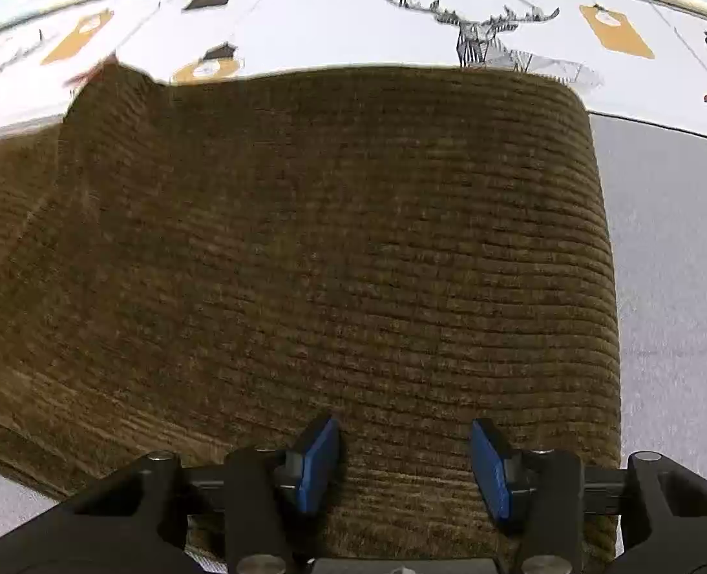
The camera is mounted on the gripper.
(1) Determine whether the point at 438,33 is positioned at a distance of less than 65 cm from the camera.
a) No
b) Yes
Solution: b
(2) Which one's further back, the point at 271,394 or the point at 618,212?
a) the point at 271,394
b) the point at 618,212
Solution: b
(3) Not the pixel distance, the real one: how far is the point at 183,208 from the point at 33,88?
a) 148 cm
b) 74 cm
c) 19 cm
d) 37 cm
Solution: d
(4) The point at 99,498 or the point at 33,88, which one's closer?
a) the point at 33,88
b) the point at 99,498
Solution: b
